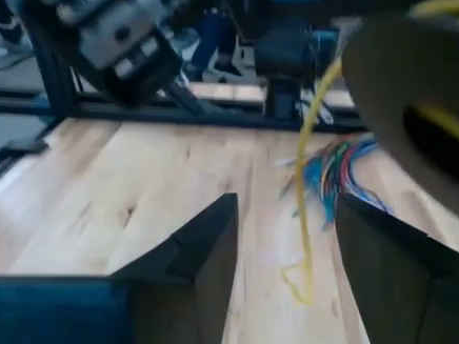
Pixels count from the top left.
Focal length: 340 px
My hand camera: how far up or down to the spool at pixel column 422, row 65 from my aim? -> up by 1.9 inches
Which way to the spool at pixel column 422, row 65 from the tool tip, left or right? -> right
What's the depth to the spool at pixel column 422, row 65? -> 2.3 inches
